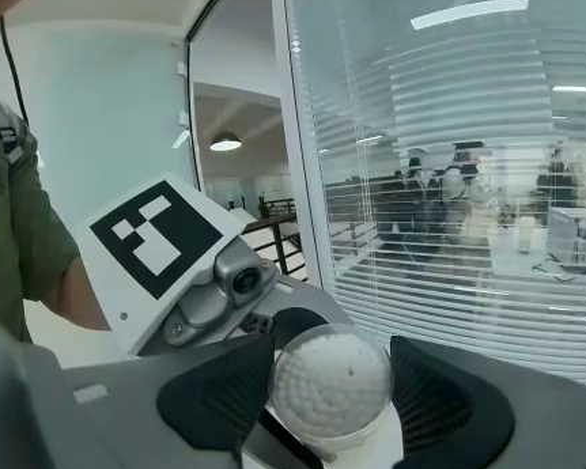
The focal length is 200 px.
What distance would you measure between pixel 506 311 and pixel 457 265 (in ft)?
0.490

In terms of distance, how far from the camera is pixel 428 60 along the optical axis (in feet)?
0.879

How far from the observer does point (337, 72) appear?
41.6 centimetres

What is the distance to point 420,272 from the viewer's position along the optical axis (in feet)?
1.322

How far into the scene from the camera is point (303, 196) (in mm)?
564

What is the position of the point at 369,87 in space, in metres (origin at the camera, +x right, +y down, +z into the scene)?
(0.154, -0.328, 0.376)

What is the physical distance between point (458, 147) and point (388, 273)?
32.9cm

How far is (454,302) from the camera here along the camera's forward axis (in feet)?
1.149

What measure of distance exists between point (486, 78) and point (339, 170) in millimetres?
377

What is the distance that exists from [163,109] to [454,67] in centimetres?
142.4

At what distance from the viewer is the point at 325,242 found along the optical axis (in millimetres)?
588

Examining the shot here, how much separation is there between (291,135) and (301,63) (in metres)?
0.212

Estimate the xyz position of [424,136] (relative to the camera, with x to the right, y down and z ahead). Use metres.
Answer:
(0.250, -0.197, 0.327)

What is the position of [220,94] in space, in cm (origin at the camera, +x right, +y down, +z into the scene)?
(-62.2, -112.1, 149.5)

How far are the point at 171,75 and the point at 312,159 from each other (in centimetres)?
125.3

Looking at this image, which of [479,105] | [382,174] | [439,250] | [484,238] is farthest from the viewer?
[382,174]

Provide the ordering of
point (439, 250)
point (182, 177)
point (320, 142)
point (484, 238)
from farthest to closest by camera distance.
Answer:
point (182, 177) → point (320, 142) → point (439, 250) → point (484, 238)

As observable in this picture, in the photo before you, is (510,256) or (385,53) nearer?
(510,256)

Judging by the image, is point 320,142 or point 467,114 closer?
point 467,114

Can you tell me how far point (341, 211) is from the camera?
0.529 metres

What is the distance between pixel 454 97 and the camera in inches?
10.25

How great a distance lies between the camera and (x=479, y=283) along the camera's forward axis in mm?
305

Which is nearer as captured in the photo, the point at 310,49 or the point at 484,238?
the point at 484,238
